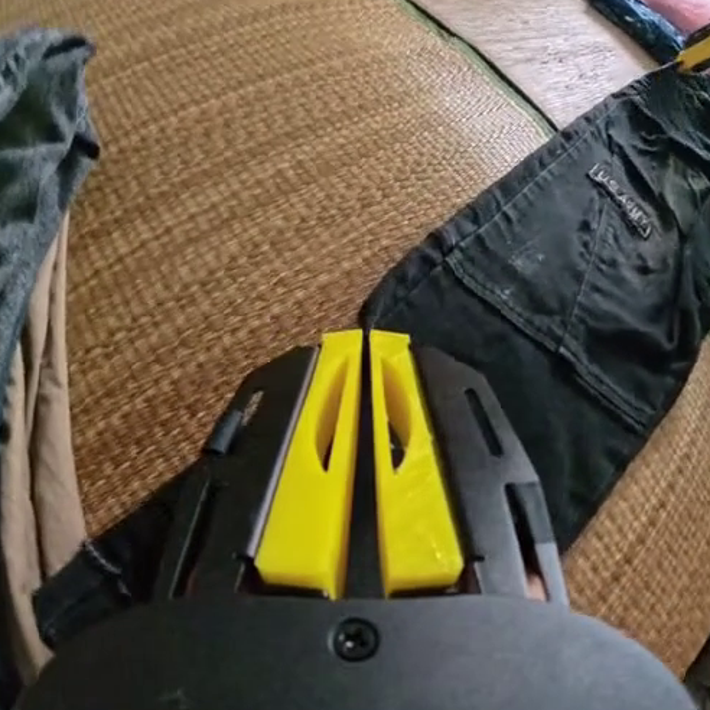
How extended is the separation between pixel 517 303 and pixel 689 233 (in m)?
0.275

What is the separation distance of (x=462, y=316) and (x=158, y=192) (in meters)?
0.221

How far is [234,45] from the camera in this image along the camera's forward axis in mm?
302

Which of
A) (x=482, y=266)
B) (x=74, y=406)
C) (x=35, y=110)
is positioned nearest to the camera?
(x=35, y=110)

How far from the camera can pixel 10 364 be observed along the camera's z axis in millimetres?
152

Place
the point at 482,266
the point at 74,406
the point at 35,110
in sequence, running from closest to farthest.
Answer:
1. the point at 35,110
2. the point at 74,406
3. the point at 482,266

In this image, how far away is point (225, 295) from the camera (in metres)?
0.233

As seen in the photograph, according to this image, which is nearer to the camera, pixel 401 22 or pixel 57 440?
pixel 57 440

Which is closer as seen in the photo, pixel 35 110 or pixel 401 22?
pixel 35 110

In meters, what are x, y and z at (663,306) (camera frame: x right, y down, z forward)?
(0.273, -0.039, 0.297)

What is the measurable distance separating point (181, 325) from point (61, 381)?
7.5 centimetres

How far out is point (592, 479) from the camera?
24.0 centimetres

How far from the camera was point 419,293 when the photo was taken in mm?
254

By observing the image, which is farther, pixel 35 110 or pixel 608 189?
pixel 608 189

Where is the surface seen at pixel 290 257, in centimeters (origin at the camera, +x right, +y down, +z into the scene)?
(-4.1, -6.1, 24.9)

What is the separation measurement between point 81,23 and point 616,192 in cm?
59.0

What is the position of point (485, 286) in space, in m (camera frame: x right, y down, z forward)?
(0.089, -0.046, 0.265)

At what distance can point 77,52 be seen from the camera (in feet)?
0.484

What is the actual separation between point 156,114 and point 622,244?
411 millimetres

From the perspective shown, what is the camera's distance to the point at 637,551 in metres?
0.230

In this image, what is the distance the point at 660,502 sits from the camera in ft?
0.801

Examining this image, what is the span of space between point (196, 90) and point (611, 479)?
43.5 centimetres

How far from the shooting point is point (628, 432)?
25.5 centimetres
